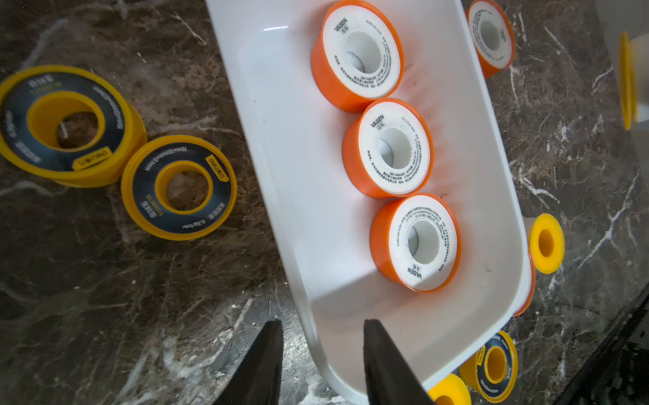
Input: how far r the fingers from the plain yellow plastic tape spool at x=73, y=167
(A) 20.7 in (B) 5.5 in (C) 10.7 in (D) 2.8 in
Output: (B)
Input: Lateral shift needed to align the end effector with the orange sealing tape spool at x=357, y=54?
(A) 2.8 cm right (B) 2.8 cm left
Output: (A)
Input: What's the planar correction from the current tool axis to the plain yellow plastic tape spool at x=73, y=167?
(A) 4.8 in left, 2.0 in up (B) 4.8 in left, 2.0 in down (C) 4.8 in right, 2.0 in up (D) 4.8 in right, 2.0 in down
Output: (A)
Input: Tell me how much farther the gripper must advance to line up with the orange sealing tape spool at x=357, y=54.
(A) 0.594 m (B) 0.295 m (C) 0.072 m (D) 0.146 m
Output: (D)
